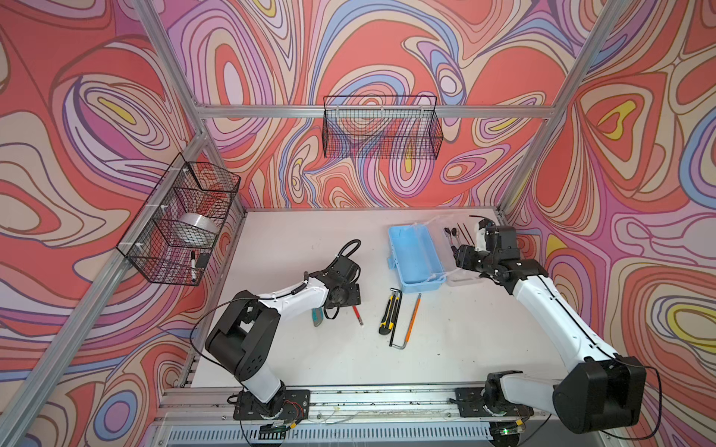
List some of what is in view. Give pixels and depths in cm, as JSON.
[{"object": "yellow black utility knife", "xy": [387, 323], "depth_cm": 88.7}, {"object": "blue plastic tool box", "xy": [417, 266], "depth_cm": 104.1}, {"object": "black hex key", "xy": [399, 301], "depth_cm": 94.7}, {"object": "silver tape roll", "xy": [191, 221], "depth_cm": 74.9}]
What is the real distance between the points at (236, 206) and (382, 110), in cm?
75.5
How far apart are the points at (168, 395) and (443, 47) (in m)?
1.290
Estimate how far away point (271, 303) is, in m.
0.499
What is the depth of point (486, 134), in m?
1.022
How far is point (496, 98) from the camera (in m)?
0.925
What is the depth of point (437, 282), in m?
0.929
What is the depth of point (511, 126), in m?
0.998
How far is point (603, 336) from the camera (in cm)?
76.0
